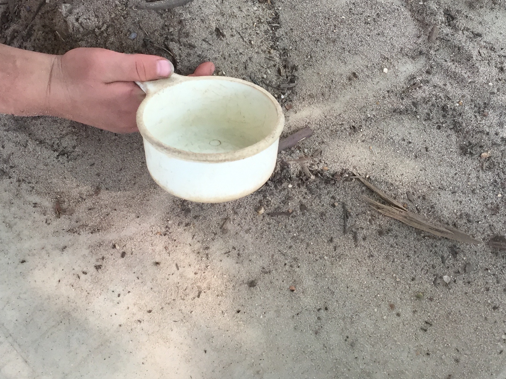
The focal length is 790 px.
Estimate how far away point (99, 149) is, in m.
0.67
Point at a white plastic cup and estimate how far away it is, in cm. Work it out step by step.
Position in the image: (208, 135)
Edge pixels: (137, 117), (276, 153)
Size in pixels = √((276 - 137)² + (153 - 117)²) = 144 px
Physical size ≈ 10.3 cm
Distance = focal length · physical size / size in pixels = 790 · 10.3 / 144 = 56.5 cm
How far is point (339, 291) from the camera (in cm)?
61.1
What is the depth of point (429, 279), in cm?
61.2
